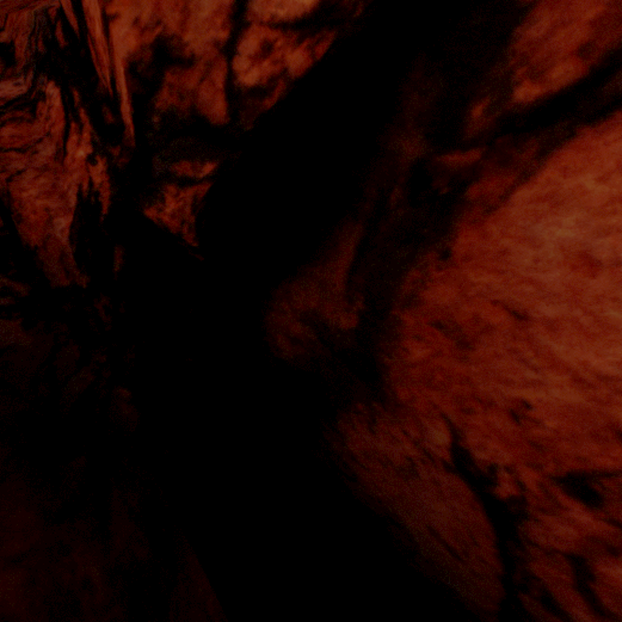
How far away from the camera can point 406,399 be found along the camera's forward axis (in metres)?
4.83

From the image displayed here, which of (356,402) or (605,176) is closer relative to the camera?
(605,176)

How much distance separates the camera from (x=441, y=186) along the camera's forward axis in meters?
3.94

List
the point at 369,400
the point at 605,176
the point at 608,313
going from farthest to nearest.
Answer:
the point at 369,400 > the point at 608,313 > the point at 605,176

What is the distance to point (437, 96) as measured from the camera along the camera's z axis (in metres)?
3.76

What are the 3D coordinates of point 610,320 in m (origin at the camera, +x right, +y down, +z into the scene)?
(2.47, 0.06, 3.30)

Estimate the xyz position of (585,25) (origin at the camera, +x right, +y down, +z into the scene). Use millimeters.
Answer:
(2134, -2230, 2944)

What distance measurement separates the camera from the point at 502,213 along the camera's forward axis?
3.63 m

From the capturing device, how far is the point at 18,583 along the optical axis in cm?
312

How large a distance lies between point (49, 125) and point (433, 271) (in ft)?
19.8

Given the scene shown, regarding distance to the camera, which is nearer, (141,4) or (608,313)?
(608,313)

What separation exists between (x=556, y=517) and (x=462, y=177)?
343 centimetres

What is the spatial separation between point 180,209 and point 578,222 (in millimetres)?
4250

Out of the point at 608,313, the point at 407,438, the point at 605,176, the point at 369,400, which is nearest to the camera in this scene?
the point at 605,176

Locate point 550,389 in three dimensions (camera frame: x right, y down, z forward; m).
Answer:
(2.22, 0.71, 3.72)

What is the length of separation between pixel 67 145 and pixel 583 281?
6572mm

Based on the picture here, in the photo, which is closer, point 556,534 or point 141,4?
point 141,4

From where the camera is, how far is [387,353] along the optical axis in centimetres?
486

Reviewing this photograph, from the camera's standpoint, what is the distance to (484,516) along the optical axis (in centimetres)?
445

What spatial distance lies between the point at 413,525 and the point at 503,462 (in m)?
1.90

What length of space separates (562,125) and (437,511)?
14.5 ft

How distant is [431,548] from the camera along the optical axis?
17.3 ft

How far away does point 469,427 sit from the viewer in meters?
4.33
